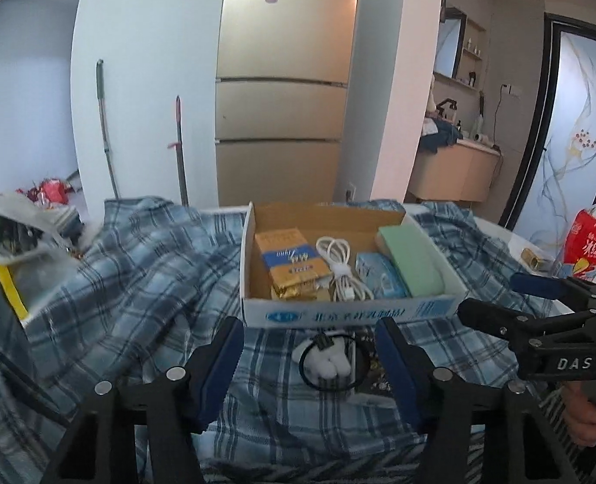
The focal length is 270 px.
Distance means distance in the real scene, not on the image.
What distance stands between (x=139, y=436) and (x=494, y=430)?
200 mm

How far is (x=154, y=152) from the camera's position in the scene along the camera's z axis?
1329 millimetres

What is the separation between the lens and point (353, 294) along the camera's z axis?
286 mm

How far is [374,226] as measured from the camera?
0.40 m

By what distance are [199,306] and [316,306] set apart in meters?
0.12

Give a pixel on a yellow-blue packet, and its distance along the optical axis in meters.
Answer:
(290, 259), 0.262 meters

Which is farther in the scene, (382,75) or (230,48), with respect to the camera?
(382,75)

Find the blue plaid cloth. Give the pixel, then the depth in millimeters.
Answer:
[136, 289], 235 millimeters

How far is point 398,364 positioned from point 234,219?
351 millimetres

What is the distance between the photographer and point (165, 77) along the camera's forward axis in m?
1.11

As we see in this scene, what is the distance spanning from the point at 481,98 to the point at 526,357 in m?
2.35

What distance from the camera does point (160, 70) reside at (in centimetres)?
107.3

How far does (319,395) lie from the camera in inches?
7.38

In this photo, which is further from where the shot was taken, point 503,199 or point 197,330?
point 503,199

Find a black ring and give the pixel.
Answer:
(325,361)

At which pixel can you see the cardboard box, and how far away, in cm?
(344, 313), 23.5 cm

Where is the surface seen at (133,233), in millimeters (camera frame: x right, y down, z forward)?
(-218, -14, 306)

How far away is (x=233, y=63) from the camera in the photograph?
78.9 centimetres

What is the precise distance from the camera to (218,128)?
0.92 meters

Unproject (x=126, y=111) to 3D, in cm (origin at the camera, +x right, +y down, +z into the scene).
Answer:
(-96.7, -73.8, 113.3)

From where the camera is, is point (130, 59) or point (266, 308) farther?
point (130, 59)
